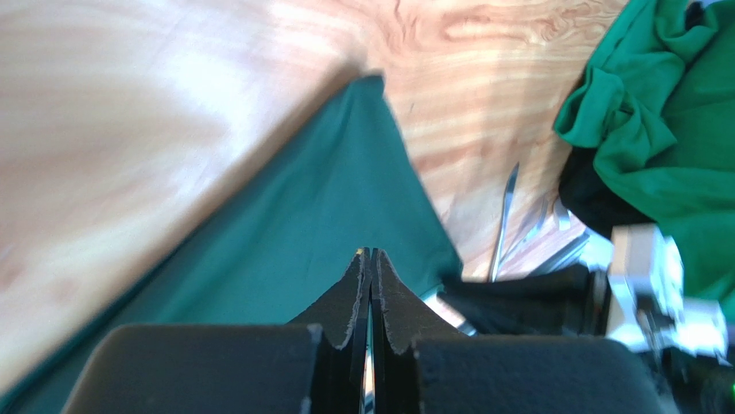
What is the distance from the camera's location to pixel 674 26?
45.7 centimetres

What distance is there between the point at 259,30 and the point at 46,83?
77 millimetres

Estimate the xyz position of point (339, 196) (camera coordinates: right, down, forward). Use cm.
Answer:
(-2.1, -0.9, 23.3)

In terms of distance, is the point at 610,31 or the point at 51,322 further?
the point at 610,31

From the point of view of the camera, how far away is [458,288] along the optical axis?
0.332 meters

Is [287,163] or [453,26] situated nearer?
[287,163]

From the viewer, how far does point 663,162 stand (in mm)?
440

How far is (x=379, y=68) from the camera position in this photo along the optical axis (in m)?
0.208

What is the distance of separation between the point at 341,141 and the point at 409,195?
8.2cm

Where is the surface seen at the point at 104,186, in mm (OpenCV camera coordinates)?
(-105, -10, 144)

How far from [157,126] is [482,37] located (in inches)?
8.39

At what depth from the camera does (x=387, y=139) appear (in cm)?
23.4

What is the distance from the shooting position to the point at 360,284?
104 millimetres

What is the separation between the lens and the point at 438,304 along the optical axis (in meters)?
0.384

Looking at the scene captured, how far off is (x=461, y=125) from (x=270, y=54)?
16.7 cm

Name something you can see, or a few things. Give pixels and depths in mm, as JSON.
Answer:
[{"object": "napkin", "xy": [320, 225], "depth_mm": 233}]

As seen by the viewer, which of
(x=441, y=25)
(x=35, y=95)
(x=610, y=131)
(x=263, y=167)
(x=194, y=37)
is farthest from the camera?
(x=610, y=131)

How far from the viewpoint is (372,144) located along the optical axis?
0.229 m
